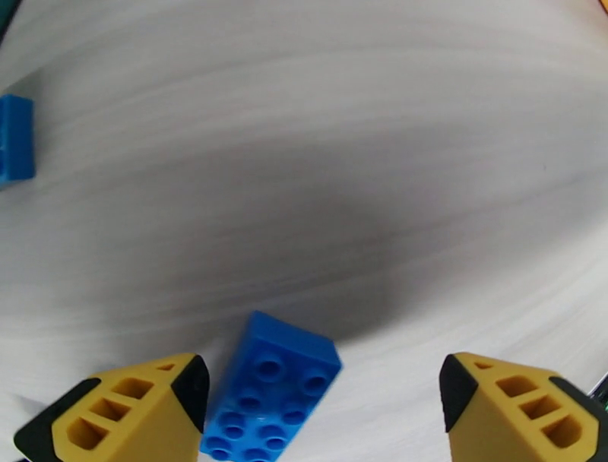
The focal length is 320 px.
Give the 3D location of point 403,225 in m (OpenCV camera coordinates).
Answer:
(0.032, 0.000, 0.112)

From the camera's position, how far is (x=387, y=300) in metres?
0.12

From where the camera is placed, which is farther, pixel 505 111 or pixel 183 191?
pixel 505 111

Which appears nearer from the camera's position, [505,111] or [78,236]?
[78,236]

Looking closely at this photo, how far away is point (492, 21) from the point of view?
0.11 m

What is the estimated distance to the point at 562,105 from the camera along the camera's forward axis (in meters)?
0.12

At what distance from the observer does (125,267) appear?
0.307ft

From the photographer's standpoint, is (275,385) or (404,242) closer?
(275,385)

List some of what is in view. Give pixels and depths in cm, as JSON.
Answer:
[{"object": "blue brick", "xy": [270, 391], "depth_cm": 8.9}]

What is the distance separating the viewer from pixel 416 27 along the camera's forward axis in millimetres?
101

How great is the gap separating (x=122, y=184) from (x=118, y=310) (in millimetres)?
45

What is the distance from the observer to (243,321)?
10.5 centimetres

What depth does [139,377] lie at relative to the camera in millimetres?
70

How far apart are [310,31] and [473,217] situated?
94 millimetres

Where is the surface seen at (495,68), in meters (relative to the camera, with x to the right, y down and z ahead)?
(0.082, -0.070, 0.111)

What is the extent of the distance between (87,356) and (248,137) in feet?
0.35

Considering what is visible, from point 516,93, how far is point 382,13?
73 millimetres

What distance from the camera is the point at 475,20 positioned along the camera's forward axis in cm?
10.6
